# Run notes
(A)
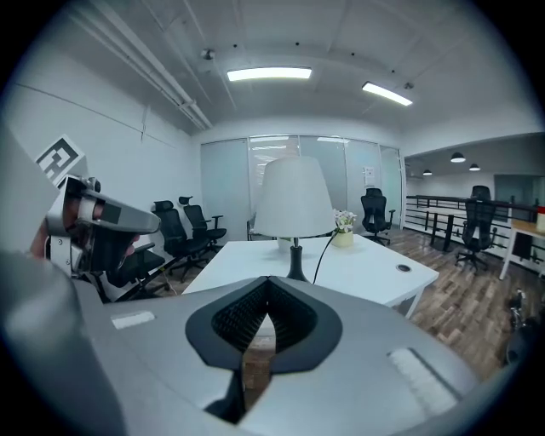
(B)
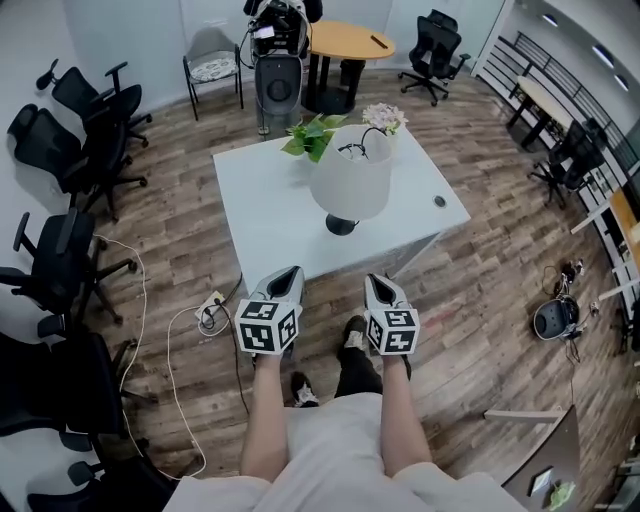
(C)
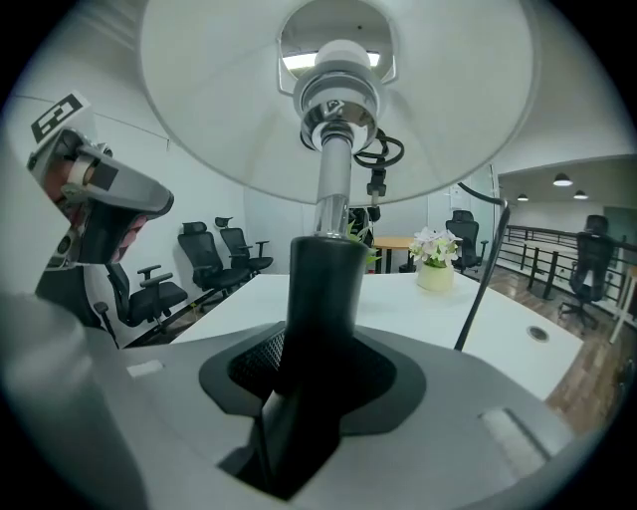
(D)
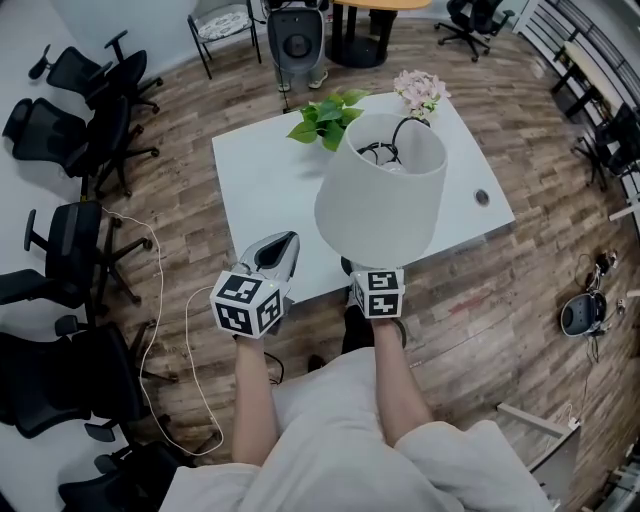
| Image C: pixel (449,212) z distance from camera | 2.0 meters |
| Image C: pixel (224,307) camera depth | 0.4 meters |
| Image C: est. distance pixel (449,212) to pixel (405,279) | 2.6 meters |
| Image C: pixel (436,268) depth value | 0.4 meters |
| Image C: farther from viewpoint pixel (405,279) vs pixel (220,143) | Pixel (405,279) |
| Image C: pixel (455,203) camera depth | 2.0 meters |
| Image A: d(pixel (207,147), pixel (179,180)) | 1.0 meters |
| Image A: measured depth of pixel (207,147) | 2.4 meters |
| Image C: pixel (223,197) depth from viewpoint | 2.1 meters |
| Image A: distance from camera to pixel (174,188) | 1.9 meters |
